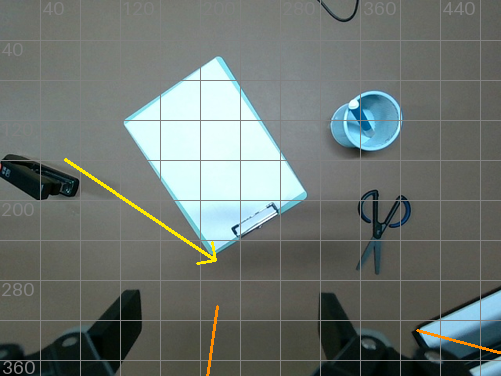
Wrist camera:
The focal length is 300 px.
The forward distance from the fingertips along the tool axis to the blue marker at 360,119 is 34cm.
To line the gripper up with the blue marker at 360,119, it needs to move 19cm to the right.
